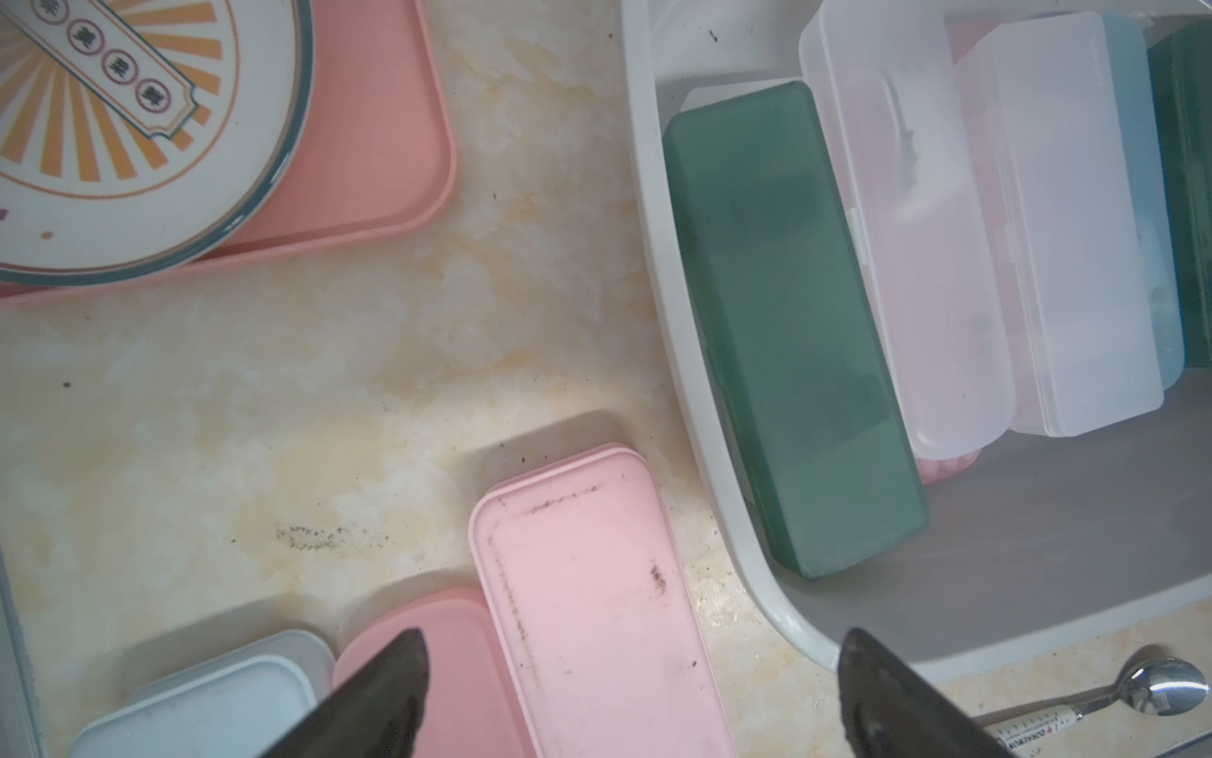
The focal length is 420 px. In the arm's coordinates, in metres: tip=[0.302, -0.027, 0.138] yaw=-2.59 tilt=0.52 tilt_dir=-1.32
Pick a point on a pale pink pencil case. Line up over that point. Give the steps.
Pale pink pencil case: at (590, 589)
Where the gripper would land: (582, 523)
Gap right in the picture ≈ 0.003 m
Gap up in the picture ≈ -0.029 m
Picture right, in the arm's axes = (cos(yaw), sin(yaw)) = (cos(-2.59), sin(-2.59)) = (-0.852, -0.524)
Picture up, in the arm's axes = (-sin(yaw), cos(yaw)) = (0.524, -0.852)
Move = gap right * picture right + gap up * picture up = 0.003 * (-0.852, -0.524) + (-0.029) * (0.524, -0.852) = (-0.018, 0.023) m
Target = tip + move = (0.302, -0.027) + (-0.018, 0.023) = (0.284, -0.004) m
Length of the move = sqrt((-0.018)^2 + 0.023^2) = 0.029 m
Lined up before moving (within 0.02 m)? 0.029 >= 0.02, so no
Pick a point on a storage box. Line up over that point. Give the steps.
Storage box: at (1048, 525)
Where the gripper would land: (582, 523)
Gap right in the picture ≈ 0.245 m
Gap up in the picture ≈ -0.009 m
Picture right, in the arm's axes = (cos(yaw), sin(yaw)) = (cos(-2.59), sin(-2.59)) = (-0.852, -0.524)
Picture up, in the arm's axes = (-sin(yaw), cos(yaw)) = (0.524, -0.852)
Move = gap right * picture right + gap up * picture up = 0.245 * (-0.852, -0.524) + (-0.009) * (0.524, -0.852) = (-0.213, -0.121) m
Target = tip + move = (0.302, -0.027) + (-0.213, -0.121) = (0.089, -0.148) m
Length of the move = sqrt((-0.213)^2 + (-0.121)^2) = 0.245 m
Lined up before moving (within 0.02 m)? 0.245 >= 0.02, so no
